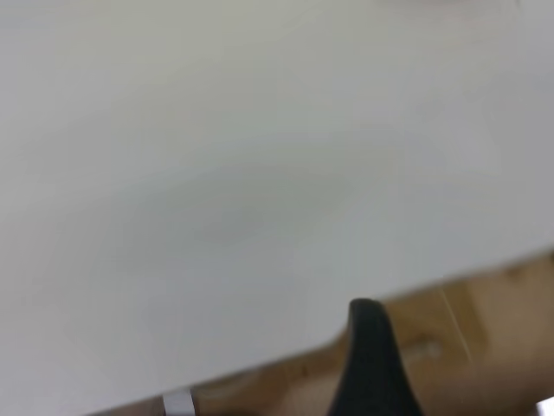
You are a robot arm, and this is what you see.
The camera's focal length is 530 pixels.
- Does the gap between the lens and the spot at pixel (466, 165) exceed 700 mm?
- No
- Check whether the distance from the camera to the spot at pixel (539, 234) exceeds 200 mm.
- Yes
- Does the spot at pixel (416, 225) lie beyond 200 mm of the camera?
- Yes
- Which is further into the scene, the spot at pixel (299, 346) or the spot at pixel (205, 40)?
- The spot at pixel (205, 40)
- Could you estimate how far the spot at pixel (40, 227) is from the camera? A rough figure will do.
- 482 mm
